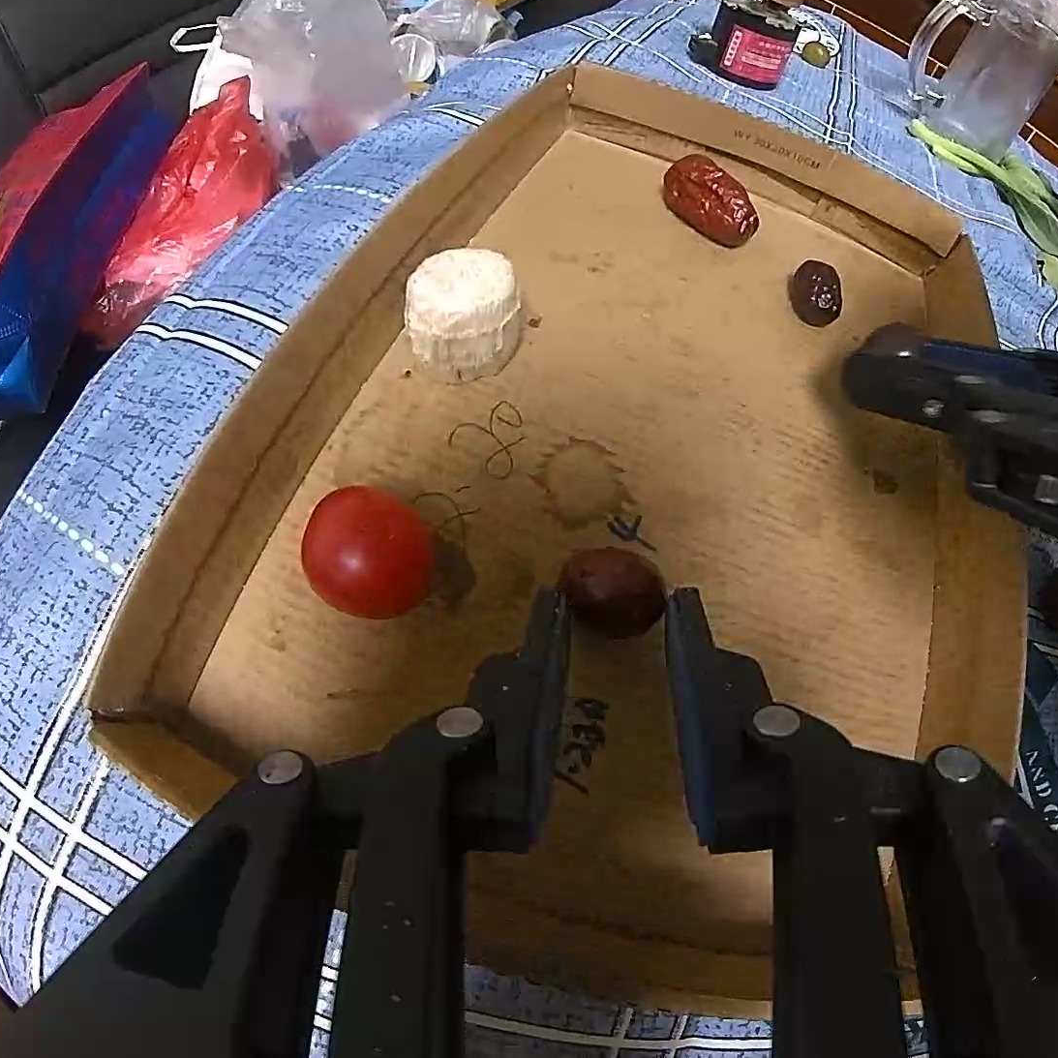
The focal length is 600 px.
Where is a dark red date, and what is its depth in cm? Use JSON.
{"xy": [613, 589], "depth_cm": 12.4}
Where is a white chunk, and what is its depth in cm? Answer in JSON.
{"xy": [463, 318], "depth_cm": 15.0}
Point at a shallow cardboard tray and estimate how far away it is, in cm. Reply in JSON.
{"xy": [264, 420], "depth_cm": 12.5}
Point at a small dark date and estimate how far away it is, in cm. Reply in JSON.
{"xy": [816, 292], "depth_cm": 20.9}
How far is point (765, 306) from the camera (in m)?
0.218
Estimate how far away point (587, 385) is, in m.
0.179
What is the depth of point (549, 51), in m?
0.283
